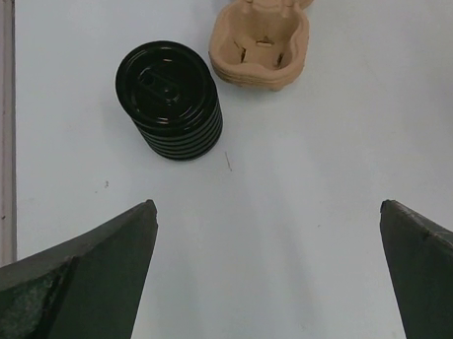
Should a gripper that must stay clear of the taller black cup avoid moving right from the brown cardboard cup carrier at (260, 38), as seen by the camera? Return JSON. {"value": "no"}
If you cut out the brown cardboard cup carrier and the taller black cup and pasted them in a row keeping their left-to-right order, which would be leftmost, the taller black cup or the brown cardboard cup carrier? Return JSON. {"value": "the taller black cup"}
